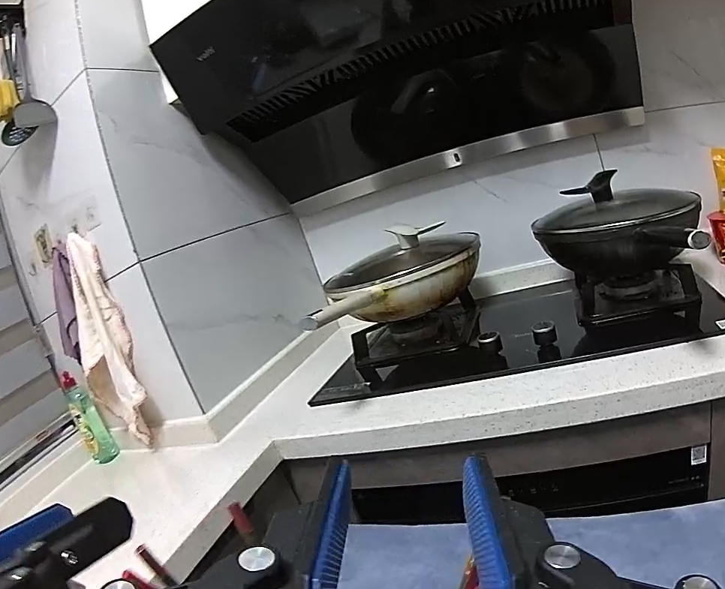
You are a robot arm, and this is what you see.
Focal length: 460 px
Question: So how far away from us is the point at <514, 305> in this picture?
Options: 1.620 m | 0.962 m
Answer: 0.962 m

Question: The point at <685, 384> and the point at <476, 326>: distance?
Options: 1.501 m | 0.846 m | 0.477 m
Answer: 0.477 m

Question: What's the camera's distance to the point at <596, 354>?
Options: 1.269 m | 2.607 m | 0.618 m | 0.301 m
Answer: 0.618 m

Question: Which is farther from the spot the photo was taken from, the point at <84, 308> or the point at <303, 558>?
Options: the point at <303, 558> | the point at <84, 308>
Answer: the point at <84, 308>

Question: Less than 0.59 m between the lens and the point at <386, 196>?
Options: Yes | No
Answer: No

